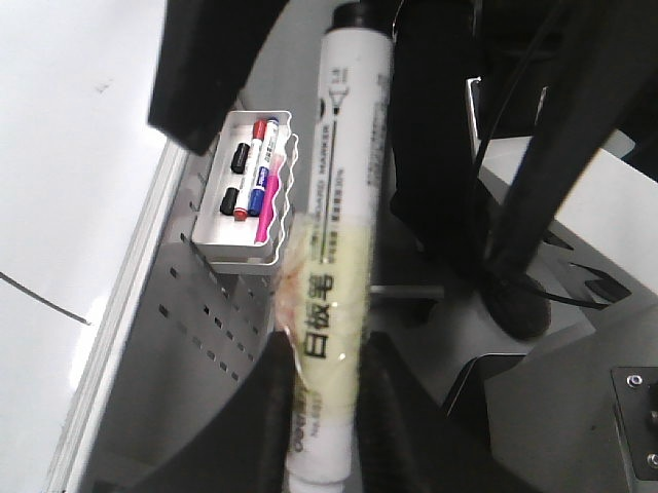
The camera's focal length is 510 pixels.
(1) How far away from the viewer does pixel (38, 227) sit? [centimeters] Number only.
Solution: 33.4
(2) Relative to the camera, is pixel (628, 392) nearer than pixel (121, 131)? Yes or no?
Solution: yes
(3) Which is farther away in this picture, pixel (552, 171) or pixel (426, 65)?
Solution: pixel (426, 65)
